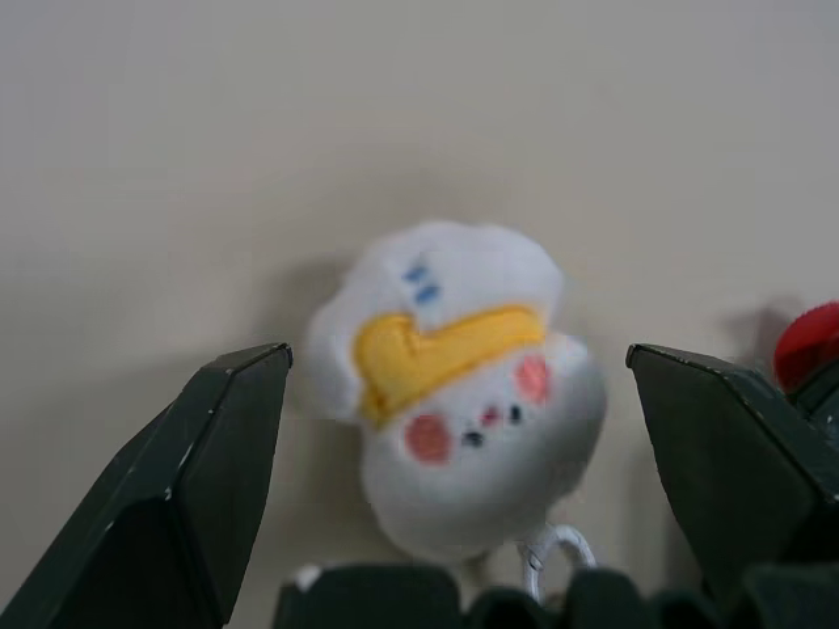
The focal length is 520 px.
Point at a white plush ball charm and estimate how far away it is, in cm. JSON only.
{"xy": [452, 393], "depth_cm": 9.8}
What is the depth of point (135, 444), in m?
0.064
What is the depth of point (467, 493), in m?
0.093
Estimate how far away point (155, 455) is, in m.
0.062
